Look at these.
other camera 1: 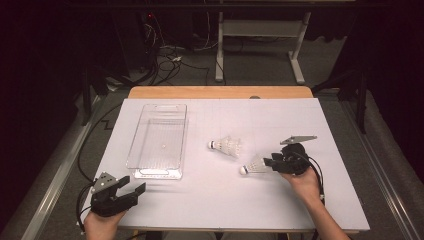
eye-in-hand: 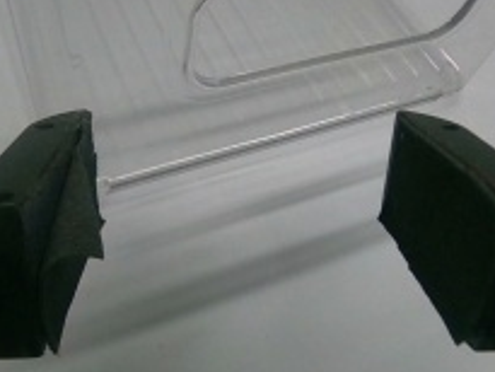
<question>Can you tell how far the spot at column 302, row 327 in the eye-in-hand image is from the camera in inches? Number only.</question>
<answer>5.7</answer>
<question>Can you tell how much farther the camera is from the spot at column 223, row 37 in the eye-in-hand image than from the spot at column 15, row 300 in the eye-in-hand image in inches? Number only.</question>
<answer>4.8</answer>
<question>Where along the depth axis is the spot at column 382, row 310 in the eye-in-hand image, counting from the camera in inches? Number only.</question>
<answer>6.0</answer>
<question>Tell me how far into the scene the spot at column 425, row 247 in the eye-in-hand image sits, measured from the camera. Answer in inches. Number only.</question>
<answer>3.9</answer>
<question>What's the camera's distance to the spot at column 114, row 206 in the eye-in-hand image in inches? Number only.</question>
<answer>6.0</answer>
